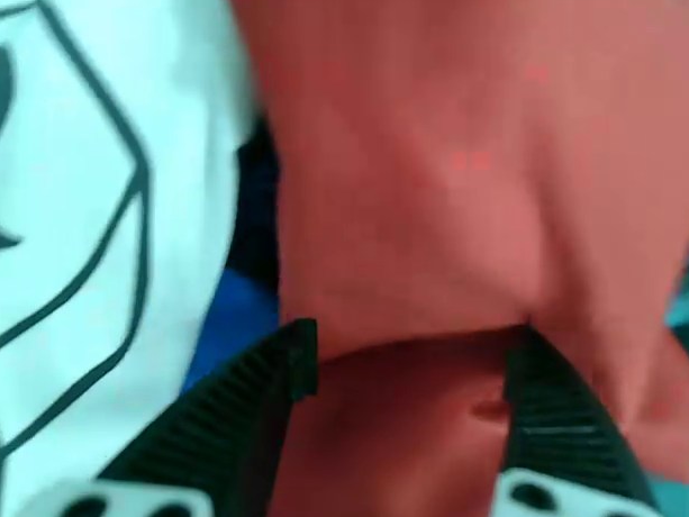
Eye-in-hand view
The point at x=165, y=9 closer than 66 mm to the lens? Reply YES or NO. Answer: NO
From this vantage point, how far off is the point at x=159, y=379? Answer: approx. 123 mm
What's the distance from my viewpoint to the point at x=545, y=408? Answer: approx. 94 mm
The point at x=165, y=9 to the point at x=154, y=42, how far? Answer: approx. 7 mm
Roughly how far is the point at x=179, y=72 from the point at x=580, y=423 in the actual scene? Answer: approx. 103 mm
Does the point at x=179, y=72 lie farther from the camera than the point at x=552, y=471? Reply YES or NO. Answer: YES
